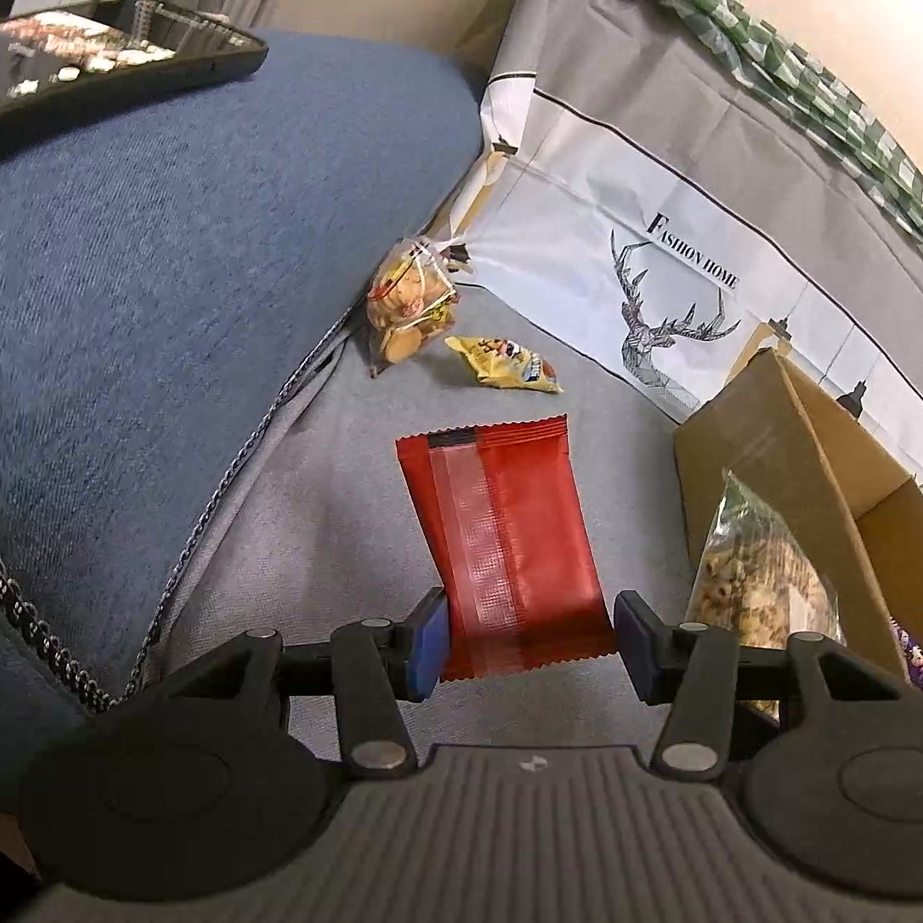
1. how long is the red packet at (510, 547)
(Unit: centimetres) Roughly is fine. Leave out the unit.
7
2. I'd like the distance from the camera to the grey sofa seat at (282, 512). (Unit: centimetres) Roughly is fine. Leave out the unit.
22
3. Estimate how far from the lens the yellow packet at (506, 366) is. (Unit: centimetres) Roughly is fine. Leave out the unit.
36
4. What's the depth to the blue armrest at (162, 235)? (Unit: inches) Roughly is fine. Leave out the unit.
4
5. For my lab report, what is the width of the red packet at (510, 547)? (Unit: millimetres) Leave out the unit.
46
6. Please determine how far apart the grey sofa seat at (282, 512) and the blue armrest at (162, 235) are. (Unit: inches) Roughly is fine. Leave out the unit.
6
